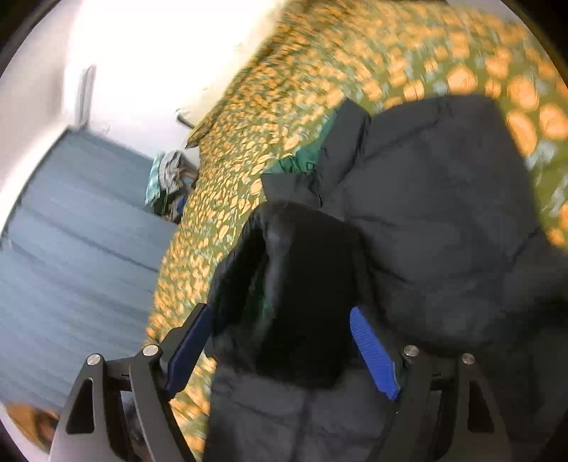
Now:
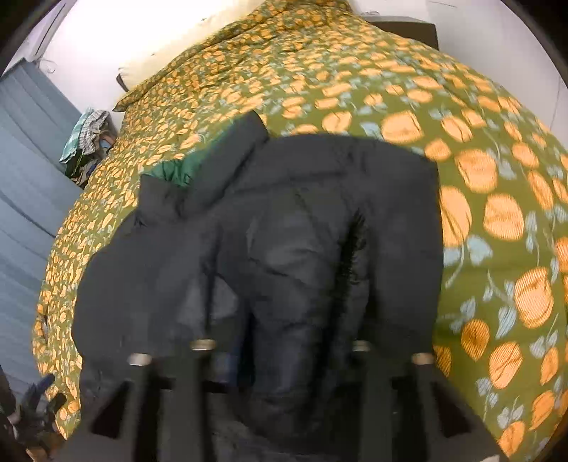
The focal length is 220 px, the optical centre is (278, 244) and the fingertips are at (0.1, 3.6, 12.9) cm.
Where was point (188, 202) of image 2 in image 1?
[322, 180]
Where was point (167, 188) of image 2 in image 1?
[294, 176]
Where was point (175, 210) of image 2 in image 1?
[310, 191]
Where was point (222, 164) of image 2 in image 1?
[343, 141]
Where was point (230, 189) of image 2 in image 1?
[358, 159]
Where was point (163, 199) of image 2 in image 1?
[294, 186]
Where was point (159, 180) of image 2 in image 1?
[281, 174]
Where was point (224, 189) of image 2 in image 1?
[353, 159]
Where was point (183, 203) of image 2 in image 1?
[315, 184]
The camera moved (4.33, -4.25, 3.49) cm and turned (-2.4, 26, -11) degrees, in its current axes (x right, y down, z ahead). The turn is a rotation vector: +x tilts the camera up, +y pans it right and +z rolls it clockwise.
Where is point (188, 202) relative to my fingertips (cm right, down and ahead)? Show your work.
Same point in image 1: (322, 180)
Lens distortion: too large to triangulate
Depth by eye ≈ 19.5 cm
Right of the camera ≈ -8.6 cm
Down from the camera ≈ -4.0 cm
From the fingertips = (right, down, depth) − fingertips = (-8.6, -4.0, 19.5) − (0.1, 3.6, 12.9) = (-8.7, -7.6, 6.6) cm
Between the fingers? no
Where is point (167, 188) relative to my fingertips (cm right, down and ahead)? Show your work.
Same point in image 1: (294, 176)
Lens distortion: too large to triangulate
Depth by eye ≈ 21.7 cm
Right of the camera ≈ -12.4 cm
Down from the camera ≈ -6.3 cm
From the fingertips = (right, down, depth) − fingertips = (-12.4, -6.3, 21.7) − (0.1, 3.6, 12.9) = (-12.5, -9.9, 8.8) cm
Between the fingers? no
